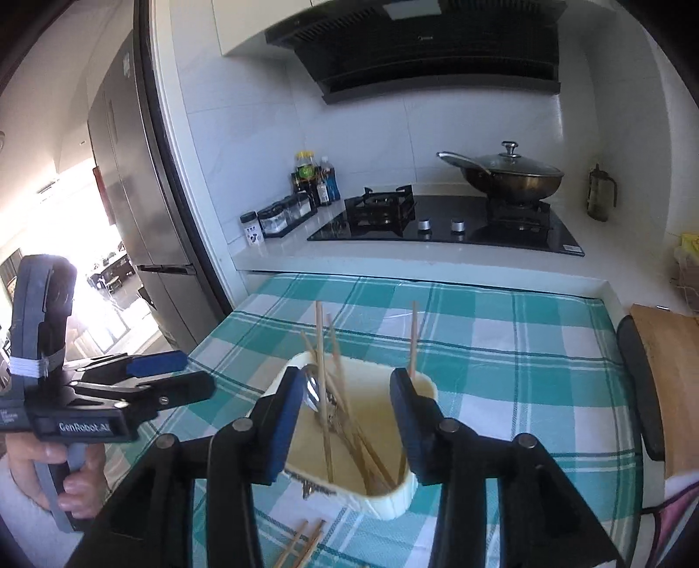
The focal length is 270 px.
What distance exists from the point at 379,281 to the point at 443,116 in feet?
2.378

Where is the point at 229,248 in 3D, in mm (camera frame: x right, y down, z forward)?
(-377, -173, 806)

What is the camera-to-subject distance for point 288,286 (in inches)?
26.87

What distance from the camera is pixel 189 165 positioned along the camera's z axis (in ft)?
1.999

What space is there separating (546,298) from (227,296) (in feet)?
2.968

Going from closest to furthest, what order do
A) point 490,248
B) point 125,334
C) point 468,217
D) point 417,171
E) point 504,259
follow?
1. point 504,259
2. point 490,248
3. point 468,217
4. point 417,171
5. point 125,334

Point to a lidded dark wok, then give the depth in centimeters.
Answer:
[511, 174], 49.2 centimeters

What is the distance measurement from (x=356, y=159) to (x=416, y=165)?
25.5cm

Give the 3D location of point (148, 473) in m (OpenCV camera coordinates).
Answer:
(-0.062, 0.054, 0.054)

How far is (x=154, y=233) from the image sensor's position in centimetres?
88.9

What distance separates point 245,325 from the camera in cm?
58.7

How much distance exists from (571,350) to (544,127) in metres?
0.839

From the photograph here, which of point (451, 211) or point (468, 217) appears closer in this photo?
point (468, 217)

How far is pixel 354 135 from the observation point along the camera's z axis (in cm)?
96.3

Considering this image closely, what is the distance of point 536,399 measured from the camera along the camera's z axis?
29.0cm

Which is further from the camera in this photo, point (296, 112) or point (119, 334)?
point (119, 334)

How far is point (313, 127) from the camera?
1000 millimetres

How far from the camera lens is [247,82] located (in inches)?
27.53
